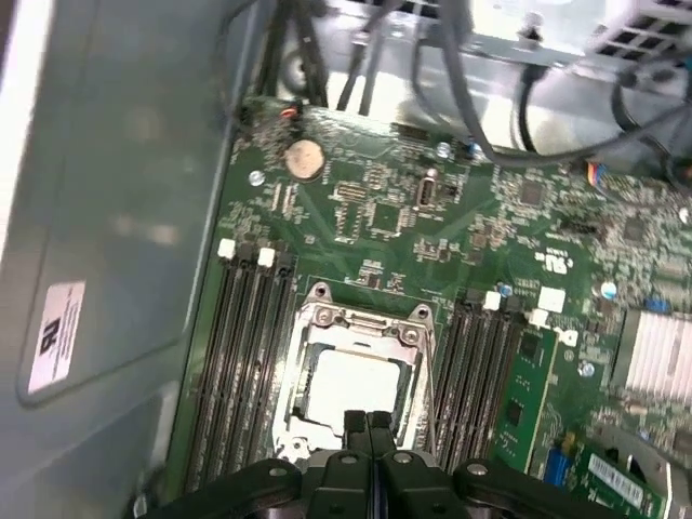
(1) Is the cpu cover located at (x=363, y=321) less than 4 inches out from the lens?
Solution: no
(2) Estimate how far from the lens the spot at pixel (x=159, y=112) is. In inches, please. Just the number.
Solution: 6.0
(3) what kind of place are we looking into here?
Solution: inside an open computer case
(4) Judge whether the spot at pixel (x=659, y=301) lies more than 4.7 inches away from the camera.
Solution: yes
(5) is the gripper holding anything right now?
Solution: it doesn't seem to be holding anything; its black fingers look closed together.
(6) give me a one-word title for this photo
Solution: motherboard
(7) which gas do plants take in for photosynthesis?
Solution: carbon dioxide
